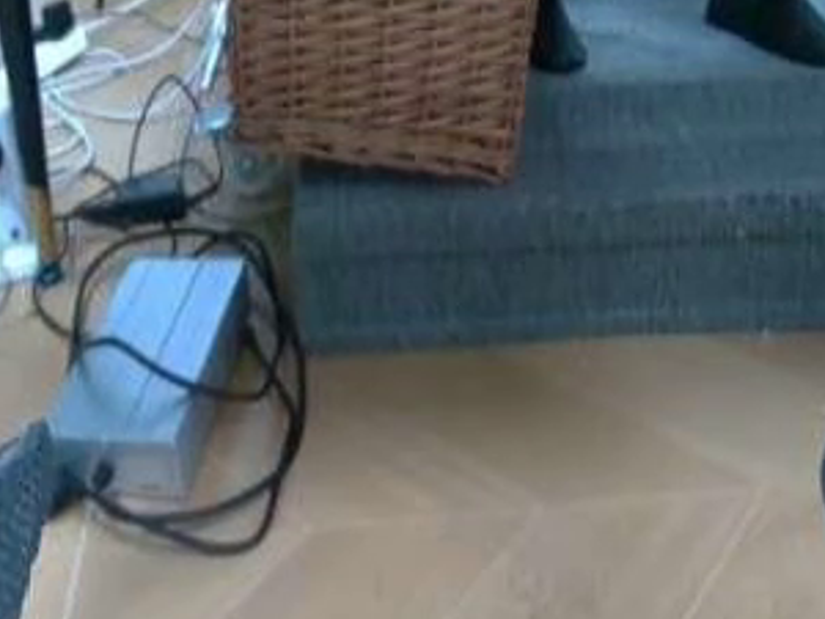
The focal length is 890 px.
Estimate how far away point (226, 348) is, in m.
0.894
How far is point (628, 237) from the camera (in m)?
0.880
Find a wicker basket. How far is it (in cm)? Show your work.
Position in the image: (383, 26)
Edge pixels: (234, 22), (526, 59)
Span in pixels = sqrt((526 - 234)**2 + (59 - 22)**2) = 294 px
Real span ~ 28.1 cm
Distance = focal length * real span / span in pixels = 890 * 28.1 / 294 = 85.1 cm
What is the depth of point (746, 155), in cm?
92.5
